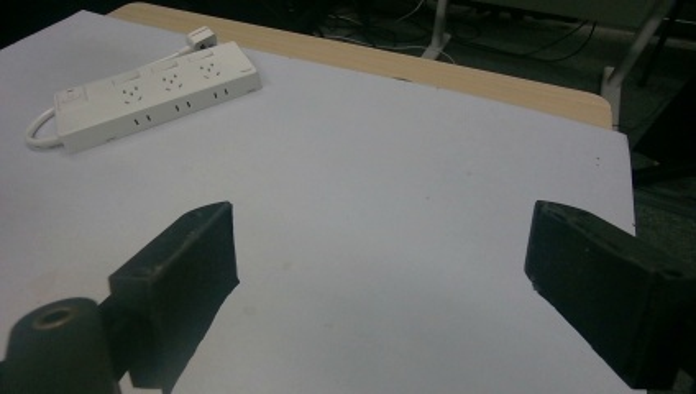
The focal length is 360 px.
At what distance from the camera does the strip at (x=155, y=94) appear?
It's 0.390 m away.
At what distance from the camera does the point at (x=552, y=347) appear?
It's 0.234 m away.
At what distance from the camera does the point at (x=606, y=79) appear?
It's 1.460 m away.
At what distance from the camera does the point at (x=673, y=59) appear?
It's 1.618 m away.
